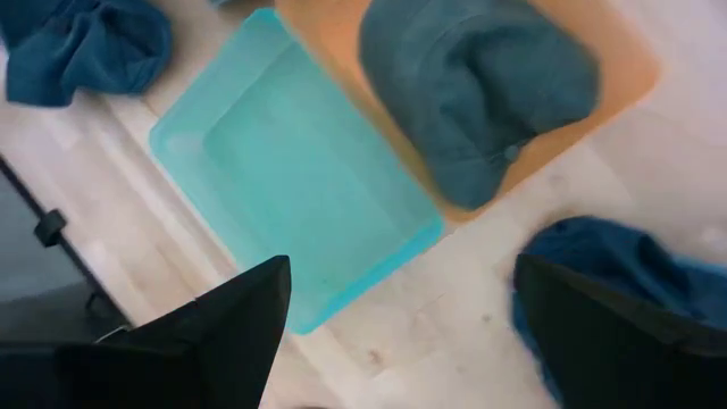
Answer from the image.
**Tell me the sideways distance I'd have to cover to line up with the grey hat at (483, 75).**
3.2 inches to the right

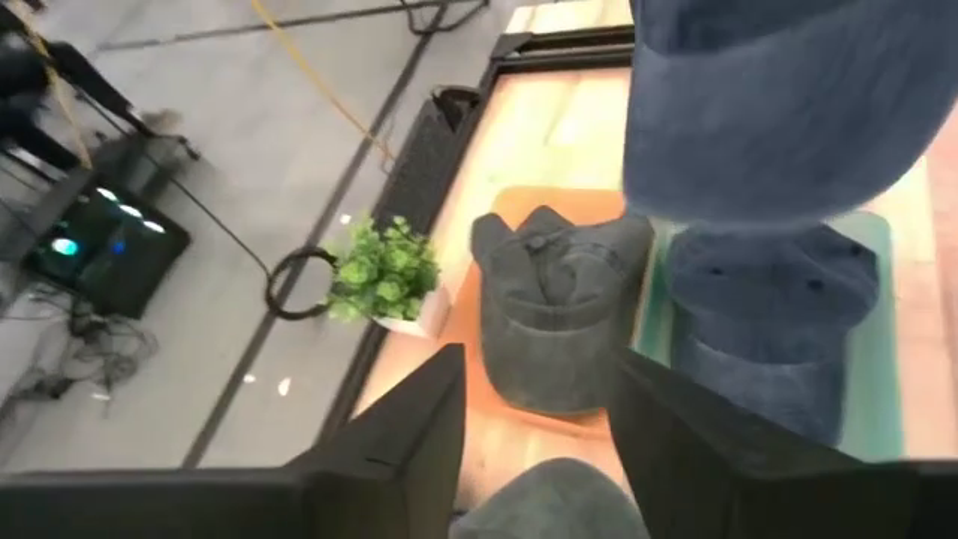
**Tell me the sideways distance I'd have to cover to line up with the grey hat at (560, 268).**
2.6 inches to the right

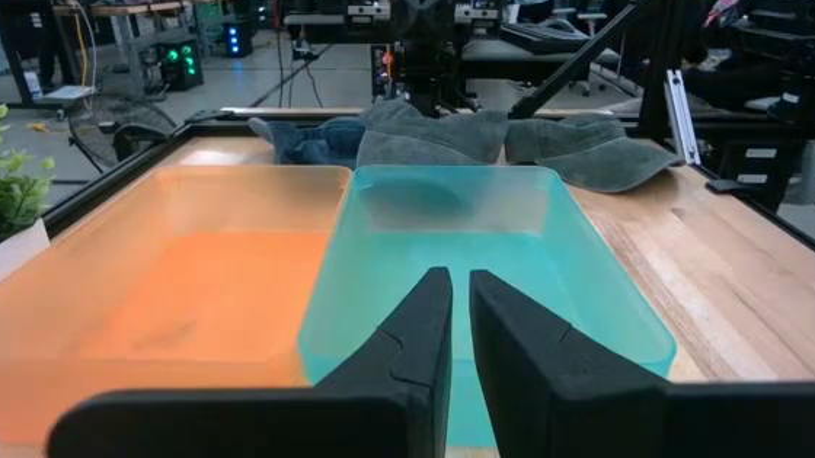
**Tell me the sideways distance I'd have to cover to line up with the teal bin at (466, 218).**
1.8 inches to the right

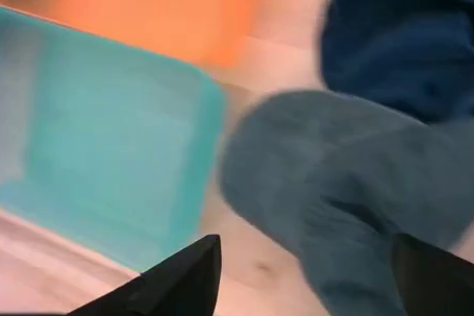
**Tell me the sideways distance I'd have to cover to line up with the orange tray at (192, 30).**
3.4 inches to the left

